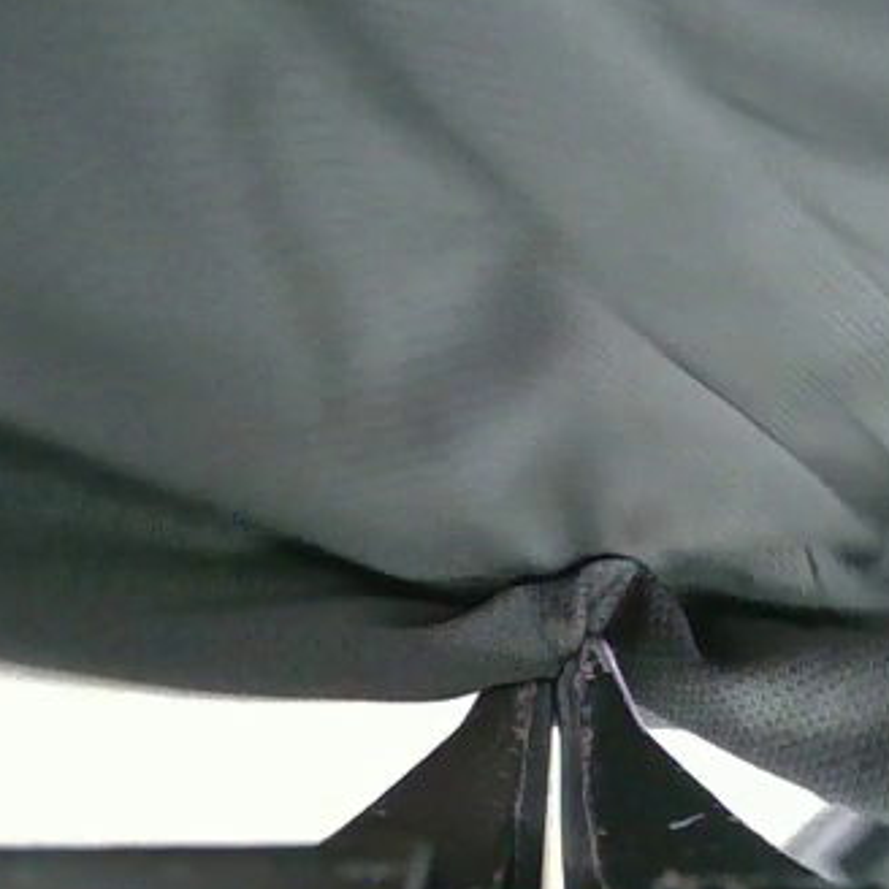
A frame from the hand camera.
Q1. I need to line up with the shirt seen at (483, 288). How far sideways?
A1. Left: 9 mm.

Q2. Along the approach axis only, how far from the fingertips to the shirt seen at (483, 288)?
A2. 19 mm.

